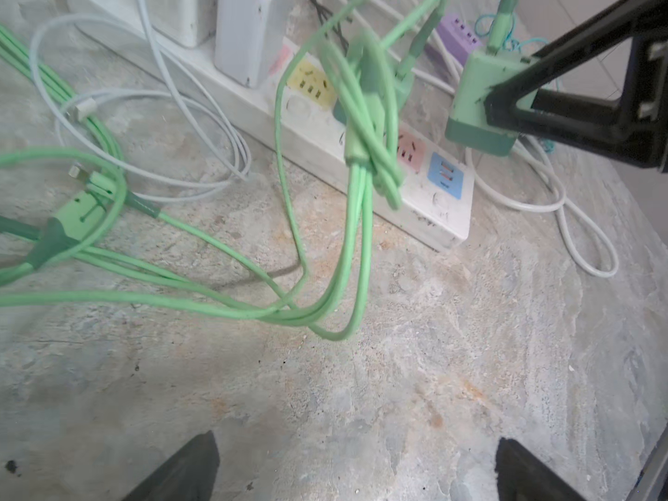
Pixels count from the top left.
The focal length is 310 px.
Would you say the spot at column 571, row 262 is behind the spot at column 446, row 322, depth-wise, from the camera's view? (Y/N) Y.
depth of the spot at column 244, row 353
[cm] About 17.7 cm.
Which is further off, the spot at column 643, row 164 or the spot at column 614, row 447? The spot at column 614, row 447.
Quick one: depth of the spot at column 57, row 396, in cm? About 14.2 cm.
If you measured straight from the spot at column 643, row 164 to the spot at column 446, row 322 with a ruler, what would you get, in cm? About 14.9 cm.
